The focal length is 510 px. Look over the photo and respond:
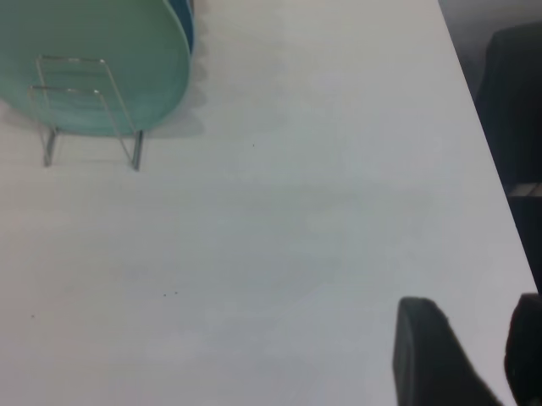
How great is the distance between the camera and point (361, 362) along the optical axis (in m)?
0.42

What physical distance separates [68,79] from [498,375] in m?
0.45

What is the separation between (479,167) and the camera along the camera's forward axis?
538 mm

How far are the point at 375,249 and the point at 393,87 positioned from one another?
0.21 metres

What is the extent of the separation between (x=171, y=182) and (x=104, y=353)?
171mm

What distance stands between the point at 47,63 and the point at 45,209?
0.429ft

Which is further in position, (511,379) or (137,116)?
(137,116)

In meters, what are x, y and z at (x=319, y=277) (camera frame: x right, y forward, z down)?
(0.047, 0.460, 0.063)

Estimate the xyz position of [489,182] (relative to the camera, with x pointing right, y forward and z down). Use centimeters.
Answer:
(22.7, 52.9, -2.5)

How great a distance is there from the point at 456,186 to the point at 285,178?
6.80 inches

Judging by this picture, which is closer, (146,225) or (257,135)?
(146,225)

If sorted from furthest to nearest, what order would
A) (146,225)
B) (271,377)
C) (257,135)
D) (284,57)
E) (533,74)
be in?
(533,74), (284,57), (257,135), (146,225), (271,377)

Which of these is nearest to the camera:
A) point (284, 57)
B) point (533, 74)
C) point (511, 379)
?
point (511, 379)

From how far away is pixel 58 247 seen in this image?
17.99 inches

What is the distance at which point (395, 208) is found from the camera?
1.655 ft

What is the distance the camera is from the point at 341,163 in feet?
1.73

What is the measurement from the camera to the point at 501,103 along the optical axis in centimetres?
85.3

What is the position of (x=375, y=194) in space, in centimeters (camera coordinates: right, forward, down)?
(10.8, 51.2, -1.3)

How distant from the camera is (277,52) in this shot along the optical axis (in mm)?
607

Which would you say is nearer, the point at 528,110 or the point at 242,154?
the point at 242,154

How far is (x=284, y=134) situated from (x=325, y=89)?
84 mm

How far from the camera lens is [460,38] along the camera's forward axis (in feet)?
2.78

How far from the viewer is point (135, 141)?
523 millimetres
